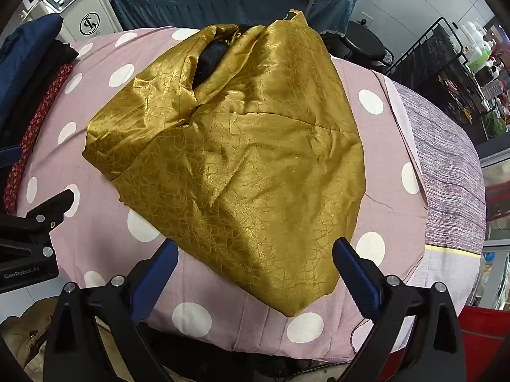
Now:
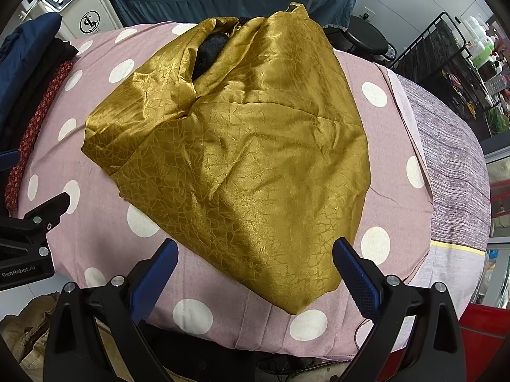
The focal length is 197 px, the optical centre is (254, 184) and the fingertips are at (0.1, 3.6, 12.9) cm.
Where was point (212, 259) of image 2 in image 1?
[212, 264]
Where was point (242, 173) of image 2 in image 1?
[241, 182]
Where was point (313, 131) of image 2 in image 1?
[310, 140]
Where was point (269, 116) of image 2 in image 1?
[267, 126]
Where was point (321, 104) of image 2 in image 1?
[319, 113]
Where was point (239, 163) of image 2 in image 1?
[239, 172]
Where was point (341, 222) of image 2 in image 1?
[337, 228]
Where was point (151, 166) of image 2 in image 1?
[152, 173]
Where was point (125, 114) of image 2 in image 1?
[126, 120]
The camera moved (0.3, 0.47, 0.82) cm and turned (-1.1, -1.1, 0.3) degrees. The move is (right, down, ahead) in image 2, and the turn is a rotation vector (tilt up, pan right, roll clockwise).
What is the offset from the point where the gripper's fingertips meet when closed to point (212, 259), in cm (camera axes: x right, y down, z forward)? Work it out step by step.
In image 1: (212, 264)
Lens distortion: small
Corrected for the turn = (212, 264) rotated by (1.1, 1.1, -0.3) degrees = (217, 260)
Parallax in x = 217 - 212 = 5 px, too small to triangulate
Depth ≈ 22.0 cm
Right of the camera ≈ -5.0 cm
Down from the camera ≈ 9.0 cm
Offset = (right, down, depth) - fingertips = (-5.0, 9.0, 22.0) - (0.1, 3.6, 12.9) = (-5.1, 5.4, 9.1) cm
Would the fingertips close on that exact spot? no
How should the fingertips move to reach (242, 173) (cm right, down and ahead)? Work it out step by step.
In image 1: (241, 182)
Lens distortion: small
Corrected for the turn = (241, 182) rotated by (1.1, 1.1, -0.3) degrees = (245, 178)
Parallax in y = 178 - 173 = 5 px, too small to triangulate
Depth ≈ 19.2 cm
Right of the camera = (x - centre x) × depth / focal length = (242 - 254) × 19.2 / 197 = -1.2 cm
Down from the camera = (y - centre y) × depth / focal length = (173 - 184) × 19.2 / 197 = -1.1 cm
Offset = (right, down, depth) - fingertips = (-1.2, -1.1, 19.2) - (0.1, 3.6, 12.9) = (-1.3, -4.7, 6.3) cm
Would the fingertips close on that exact spot? no
